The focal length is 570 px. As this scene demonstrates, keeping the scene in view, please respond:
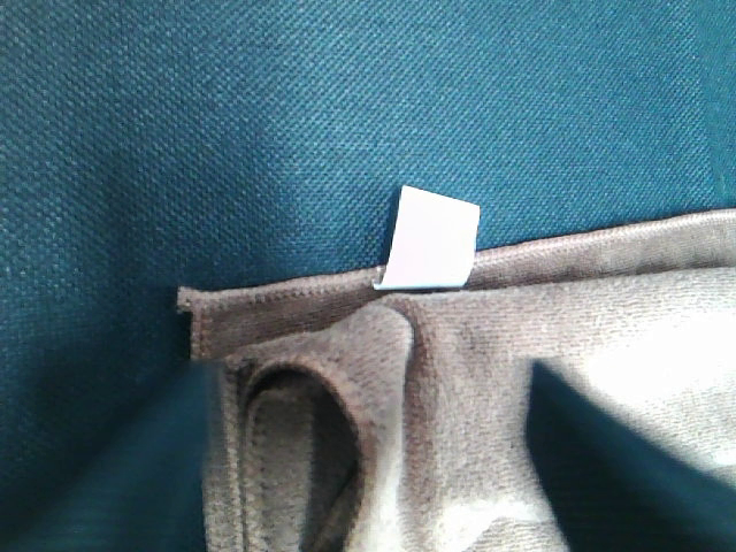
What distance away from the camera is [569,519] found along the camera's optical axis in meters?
0.10

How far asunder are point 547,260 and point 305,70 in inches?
4.04

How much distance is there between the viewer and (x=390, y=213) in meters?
0.17

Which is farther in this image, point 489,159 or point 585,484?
point 489,159

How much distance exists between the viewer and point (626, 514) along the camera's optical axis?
8.2 cm

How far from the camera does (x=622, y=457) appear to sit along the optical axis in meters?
0.08

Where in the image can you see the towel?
(483, 346)

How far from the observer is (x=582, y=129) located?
0.21m

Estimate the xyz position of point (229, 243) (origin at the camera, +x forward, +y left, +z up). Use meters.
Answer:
(0.156, 0.037, 0.002)

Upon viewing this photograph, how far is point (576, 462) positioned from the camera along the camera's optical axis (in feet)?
0.32

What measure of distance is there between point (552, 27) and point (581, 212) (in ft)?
0.22

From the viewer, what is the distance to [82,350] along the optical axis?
0.14 meters

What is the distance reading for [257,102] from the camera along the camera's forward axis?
16.1 centimetres

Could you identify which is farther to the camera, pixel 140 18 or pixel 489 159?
pixel 489 159

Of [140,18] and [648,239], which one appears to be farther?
[648,239]

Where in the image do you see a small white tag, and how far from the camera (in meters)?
[428, 240], 0.179 meters

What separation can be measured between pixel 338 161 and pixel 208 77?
4.3 centimetres

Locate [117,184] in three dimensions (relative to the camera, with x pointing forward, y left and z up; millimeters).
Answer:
(146, 63, 17)

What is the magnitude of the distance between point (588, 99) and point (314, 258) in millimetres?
120
